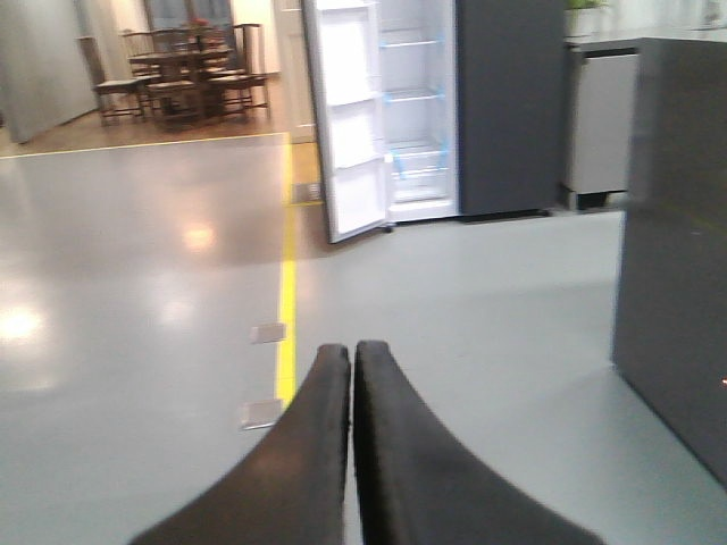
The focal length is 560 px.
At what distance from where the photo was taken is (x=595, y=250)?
7.828 feet

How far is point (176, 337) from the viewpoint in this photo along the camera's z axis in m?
2.01

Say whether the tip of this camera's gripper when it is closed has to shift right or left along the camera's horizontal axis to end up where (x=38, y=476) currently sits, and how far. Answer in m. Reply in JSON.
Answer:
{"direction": "left", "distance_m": 0.781}

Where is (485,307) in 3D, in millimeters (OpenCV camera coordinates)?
(486, 206, 2008)

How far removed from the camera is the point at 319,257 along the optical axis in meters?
2.57

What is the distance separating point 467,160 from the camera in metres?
2.68

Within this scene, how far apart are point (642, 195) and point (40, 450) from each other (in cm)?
168.7

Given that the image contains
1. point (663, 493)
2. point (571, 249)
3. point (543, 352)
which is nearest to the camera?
point (663, 493)

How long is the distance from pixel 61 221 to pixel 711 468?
338.6 centimetres

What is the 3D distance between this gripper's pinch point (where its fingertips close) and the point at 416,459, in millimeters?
46

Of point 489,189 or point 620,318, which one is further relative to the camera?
point 489,189

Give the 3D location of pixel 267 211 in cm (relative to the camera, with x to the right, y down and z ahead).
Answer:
(-47.5, -21.9, 326.0)

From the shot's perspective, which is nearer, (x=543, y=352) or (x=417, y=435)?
(x=417, y=435)

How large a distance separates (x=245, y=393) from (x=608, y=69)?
220.4cm

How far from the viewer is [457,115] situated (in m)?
2.66

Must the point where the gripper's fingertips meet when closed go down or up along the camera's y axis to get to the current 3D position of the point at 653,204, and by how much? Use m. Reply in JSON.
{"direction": "up", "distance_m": 0.136}

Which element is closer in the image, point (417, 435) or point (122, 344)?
point (417, 435)

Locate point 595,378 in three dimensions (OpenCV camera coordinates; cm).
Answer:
(68.9, 36.1, 158.2)

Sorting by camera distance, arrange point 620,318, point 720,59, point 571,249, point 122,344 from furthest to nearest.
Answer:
point 571,249
point 122,344
point 620,318
point 720,59

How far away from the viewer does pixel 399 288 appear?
2.20 m

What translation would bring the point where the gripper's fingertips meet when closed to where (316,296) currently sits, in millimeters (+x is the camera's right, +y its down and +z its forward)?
(-129, 157, 2080)

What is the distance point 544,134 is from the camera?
2675 millimetres

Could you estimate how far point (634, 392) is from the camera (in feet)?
4.97

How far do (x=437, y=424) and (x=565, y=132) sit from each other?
9.775 feet

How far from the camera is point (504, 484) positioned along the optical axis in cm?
7.0

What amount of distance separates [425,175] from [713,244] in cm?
173.9

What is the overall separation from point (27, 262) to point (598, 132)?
2884 mm
